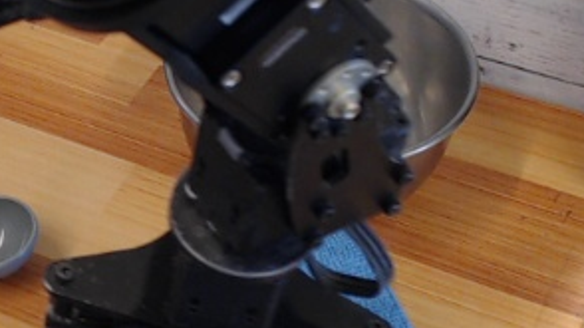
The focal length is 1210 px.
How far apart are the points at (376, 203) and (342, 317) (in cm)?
6.1
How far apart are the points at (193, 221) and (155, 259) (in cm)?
4.9
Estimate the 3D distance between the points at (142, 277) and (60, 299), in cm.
2.5
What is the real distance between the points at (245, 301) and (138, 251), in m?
0.044
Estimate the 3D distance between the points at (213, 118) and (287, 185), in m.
0.024
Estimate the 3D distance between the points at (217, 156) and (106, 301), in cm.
7.2
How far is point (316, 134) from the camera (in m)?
0.258
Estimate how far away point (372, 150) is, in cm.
27.9
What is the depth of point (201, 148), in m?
0.301
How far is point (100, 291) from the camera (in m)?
0.349
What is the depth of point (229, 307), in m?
0.332
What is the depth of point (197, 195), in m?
0.313
